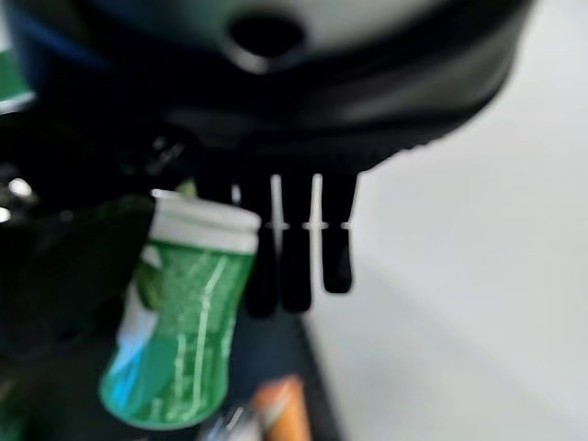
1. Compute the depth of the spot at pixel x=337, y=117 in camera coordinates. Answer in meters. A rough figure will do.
~0.05 m.
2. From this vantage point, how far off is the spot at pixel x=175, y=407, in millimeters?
~70 mm.
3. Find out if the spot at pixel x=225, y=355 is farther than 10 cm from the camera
No.
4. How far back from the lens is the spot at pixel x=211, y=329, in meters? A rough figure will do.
~0.08 m.
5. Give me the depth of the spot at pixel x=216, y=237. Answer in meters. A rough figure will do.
~0.07 m.
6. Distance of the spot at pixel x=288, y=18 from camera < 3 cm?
No.
